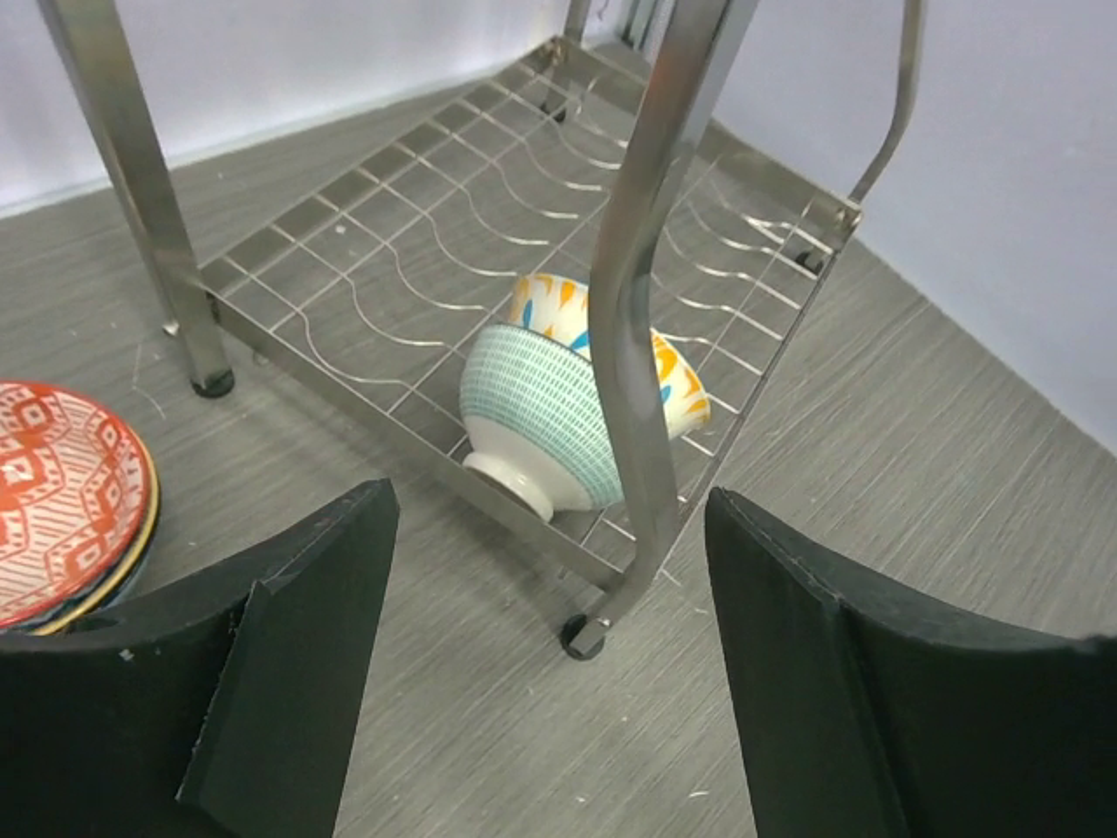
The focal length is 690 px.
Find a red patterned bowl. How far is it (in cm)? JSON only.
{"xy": [75, 475], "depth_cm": 31.7}
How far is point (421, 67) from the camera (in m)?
0.603
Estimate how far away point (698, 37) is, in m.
0.119
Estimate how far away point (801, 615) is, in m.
0.092
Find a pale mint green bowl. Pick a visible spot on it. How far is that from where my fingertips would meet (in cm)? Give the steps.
Where the fingertips would meet: pixel (548, 500), depth ≈ 14.9 cm
Pale mint green bowl: pixel (529, 388), depth ≈ 29.6 cm
Forward = object depth - fingertip depth = 29.6 - 14.9 = 14.7 cm
Right of the fingertips ≈ -1.0 cm
Down from the fingertips ≈ -3.1 cm
Distance = sqrt(forward^2 + right^2 + down^2) = sqrt(14.7^2 + (-1.0)^2 + (-3.1)^2) = 15.1 cm
